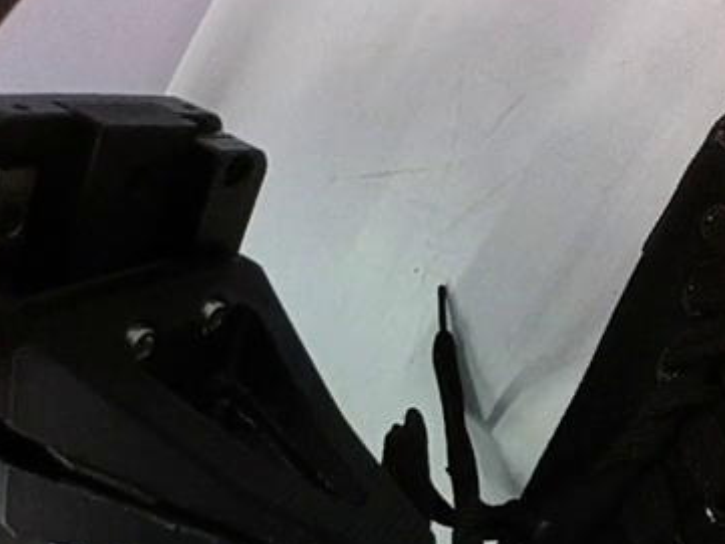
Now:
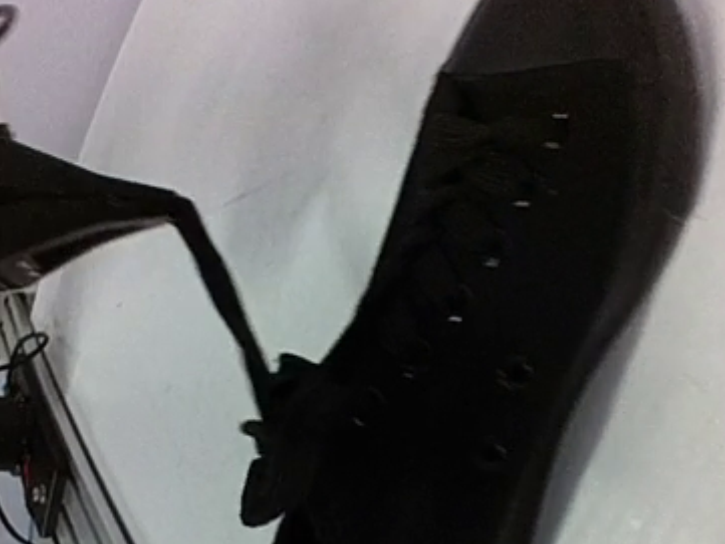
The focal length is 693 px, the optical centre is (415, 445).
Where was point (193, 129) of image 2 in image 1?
[327, 71]
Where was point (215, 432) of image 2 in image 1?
hidden
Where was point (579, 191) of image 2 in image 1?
out of view
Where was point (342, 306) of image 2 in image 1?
[511, 359]
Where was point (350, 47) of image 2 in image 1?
[553, 28]
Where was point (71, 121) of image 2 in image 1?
[174, 24]
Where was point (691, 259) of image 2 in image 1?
out of view
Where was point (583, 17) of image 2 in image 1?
out of view
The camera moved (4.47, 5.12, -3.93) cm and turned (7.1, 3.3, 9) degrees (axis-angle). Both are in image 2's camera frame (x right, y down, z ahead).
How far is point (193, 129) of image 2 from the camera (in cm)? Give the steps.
Match in image 1: (327, 71)
Lens distortion: too large to triangulate
Depth ≈ 38.3 cm
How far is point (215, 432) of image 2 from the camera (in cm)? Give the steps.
Match in image 1: hidden, so can't triangulate
Depth ≈ 33.0 cm
